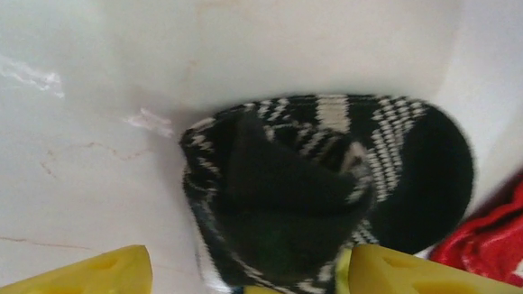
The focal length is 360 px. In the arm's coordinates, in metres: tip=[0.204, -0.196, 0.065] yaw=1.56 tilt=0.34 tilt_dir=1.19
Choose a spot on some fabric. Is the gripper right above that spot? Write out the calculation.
Fabric: pixel (490, 246)
Going straight down, the gripper lands at: (206, 154)
Error right in the picture ≈ 0.161 m
Error up in the picture ≈ -0.094 m
Picture right, in the arm's axes = (cos(yaw), sin(yaw)) = (cos(1.56), sin(1.56)) = (0.011, 1.000)
Picture up, in the arm's axes = (-sin(yaw), cos(yaw)) = (-1.000, 0.011)
Move = error right × picture right + error up × picture up = 0.161 × (0.011, 1.000) + (-0.094) × (-1.000, 0.011) = (0.096, 0.160) m
Target = tip + move = (0.204, -0.196) + (0.096, 0.160) = (0.300, -0.036) m
Distance to move = √(0.096² + 0.160²) = 0.187 m
Lined up (within 0.02 m)? 0.187 ≥ 0.02, so no
